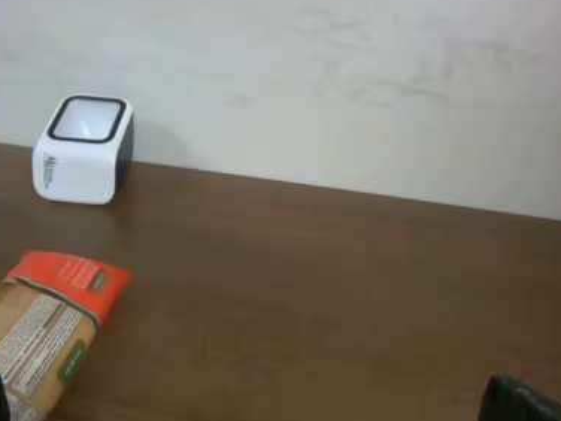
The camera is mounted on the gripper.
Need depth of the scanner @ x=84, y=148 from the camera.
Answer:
Depth: 0.503 m.
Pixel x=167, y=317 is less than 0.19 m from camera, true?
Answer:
no
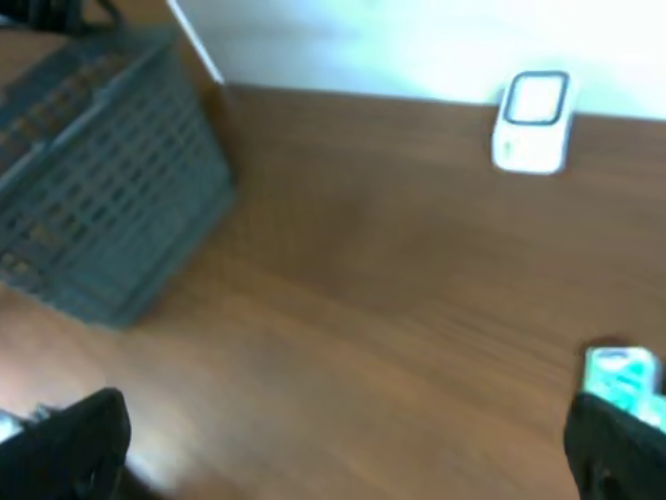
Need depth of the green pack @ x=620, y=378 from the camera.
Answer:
Depth: 0.393 m.
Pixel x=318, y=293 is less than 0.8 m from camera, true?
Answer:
yes
